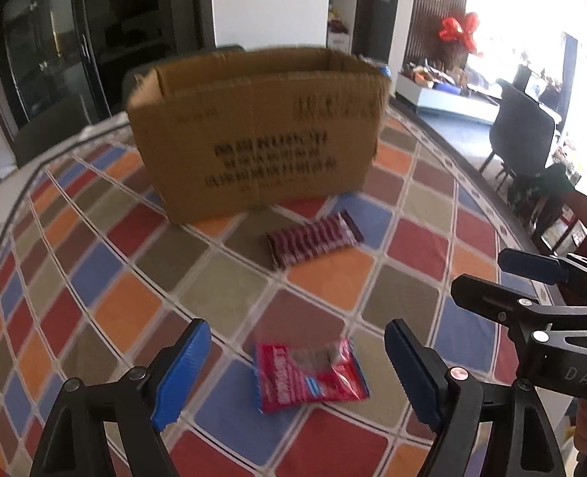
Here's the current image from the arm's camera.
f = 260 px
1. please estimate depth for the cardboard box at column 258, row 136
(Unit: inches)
8.1 inches
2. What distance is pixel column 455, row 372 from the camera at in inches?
2.5 inches
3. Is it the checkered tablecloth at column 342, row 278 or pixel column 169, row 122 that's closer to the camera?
Pixel column 169, row 122
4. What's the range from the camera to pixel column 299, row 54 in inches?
10.5 inches
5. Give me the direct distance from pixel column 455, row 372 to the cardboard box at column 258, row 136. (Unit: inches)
8.3 inches
